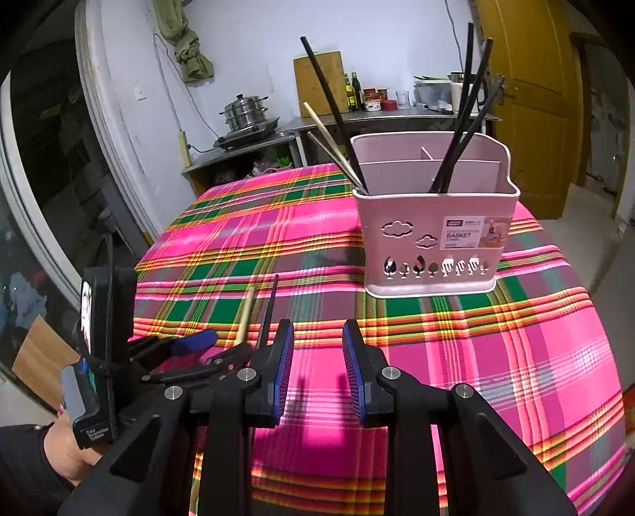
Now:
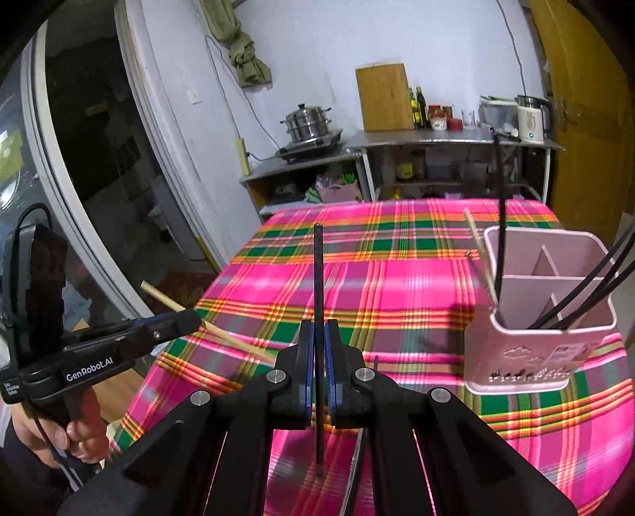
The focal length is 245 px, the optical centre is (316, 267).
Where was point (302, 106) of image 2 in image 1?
[240, 96]
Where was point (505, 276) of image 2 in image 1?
[370, 162]
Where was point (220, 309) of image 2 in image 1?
[151, 267]
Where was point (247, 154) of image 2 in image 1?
[188, 146]
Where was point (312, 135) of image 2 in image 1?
[249, 123]
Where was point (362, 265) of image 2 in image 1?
[274, 211]
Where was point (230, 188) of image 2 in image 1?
[172, 181]
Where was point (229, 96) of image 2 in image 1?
[173, 91]
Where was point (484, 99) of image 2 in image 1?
[418, 79]
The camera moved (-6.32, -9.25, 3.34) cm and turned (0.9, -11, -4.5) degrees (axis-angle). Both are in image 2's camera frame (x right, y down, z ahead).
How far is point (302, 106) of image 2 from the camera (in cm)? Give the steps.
Same point in image 1: (240, 96)
Lens distortion: too large to triangulate
Estimated depth ≈ 118.6 cm
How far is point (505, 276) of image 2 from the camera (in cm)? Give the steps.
Same point in image 1: (370, 162)
Lens distortion: too large to triangulate
Estimated depth ≈ 15.6 cm
